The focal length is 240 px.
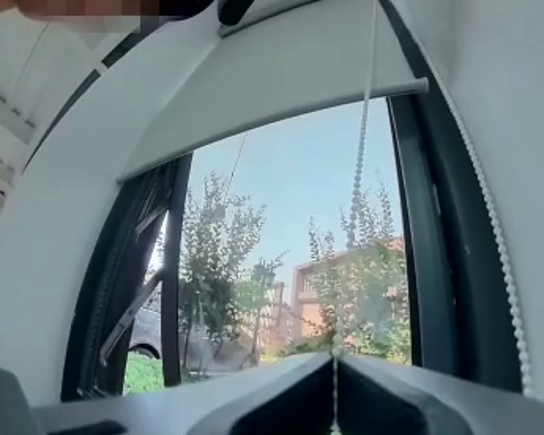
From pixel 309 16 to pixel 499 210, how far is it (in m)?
0.929

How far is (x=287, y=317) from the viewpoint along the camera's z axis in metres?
0.490

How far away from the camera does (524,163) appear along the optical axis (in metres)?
0.108

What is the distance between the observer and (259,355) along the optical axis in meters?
0.501

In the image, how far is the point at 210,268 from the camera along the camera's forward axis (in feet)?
2.110

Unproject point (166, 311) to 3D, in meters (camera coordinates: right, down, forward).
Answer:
(-0.315, 0.262, 0.665)

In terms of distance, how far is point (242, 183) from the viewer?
67.7 centimetres

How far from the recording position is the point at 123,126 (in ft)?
2.178

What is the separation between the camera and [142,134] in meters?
0.724

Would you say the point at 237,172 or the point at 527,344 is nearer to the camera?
the point at 527,344

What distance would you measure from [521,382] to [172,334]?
760mm

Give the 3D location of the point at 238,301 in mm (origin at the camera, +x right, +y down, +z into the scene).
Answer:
(-86, 203, 572)

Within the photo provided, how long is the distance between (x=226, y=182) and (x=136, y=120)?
0.347 meters

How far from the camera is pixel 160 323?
65.6 centimetres

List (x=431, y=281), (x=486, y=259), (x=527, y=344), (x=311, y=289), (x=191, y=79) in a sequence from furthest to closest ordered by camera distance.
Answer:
(x=191, y=79)
(x=311, y=289)
(x=431, y=281)
(x=486, y=259)
(x=527, y=344)

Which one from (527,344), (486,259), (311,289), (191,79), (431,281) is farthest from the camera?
(191,79)

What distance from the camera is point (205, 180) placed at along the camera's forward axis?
0.765 meters

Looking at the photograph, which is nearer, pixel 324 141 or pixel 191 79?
pixel 324 141

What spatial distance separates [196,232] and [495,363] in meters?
0.715

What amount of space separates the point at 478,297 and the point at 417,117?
0.996ft

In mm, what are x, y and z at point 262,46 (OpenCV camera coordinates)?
(-55, -552, 706)

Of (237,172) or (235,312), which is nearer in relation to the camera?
(235,312)

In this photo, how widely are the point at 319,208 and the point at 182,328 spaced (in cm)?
50.9
